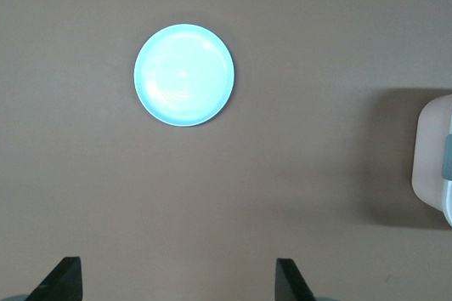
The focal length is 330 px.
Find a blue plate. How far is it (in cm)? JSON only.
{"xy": [183, 70], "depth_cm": 61.9}
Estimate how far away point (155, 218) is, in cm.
65.6
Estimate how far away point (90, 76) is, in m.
0.641
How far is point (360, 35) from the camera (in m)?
0.595
